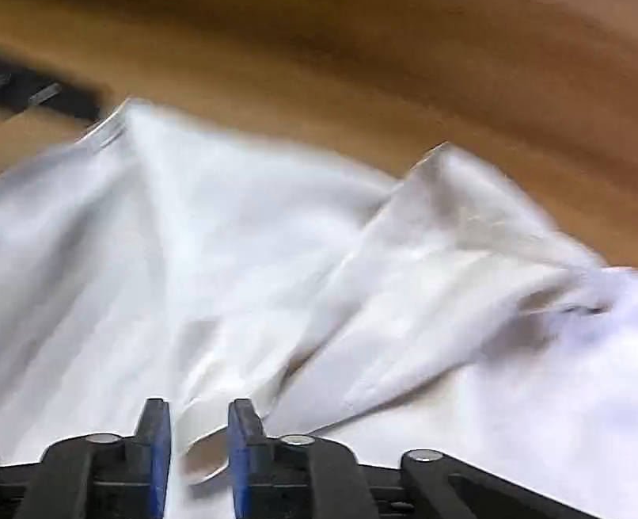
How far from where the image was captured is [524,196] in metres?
0.283

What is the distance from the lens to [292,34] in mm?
303

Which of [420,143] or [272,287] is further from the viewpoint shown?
[420,143]

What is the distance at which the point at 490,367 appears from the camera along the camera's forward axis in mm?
227

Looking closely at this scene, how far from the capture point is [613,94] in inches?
10.06

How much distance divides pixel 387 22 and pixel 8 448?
0.840 ft

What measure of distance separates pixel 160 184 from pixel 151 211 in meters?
0.014

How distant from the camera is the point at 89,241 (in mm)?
241

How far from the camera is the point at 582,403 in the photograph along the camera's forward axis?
22.3 cm

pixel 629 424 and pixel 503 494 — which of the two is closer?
pixel 503 494

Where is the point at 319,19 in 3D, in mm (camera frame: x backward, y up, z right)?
(-289, 123, 4)

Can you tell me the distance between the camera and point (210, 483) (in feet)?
0.571

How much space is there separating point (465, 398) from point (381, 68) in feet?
0.576

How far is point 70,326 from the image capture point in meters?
0.221

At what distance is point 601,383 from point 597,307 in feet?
0.106

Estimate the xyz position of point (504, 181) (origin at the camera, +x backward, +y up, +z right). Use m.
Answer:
(-0.287, 0.039, 0.095)
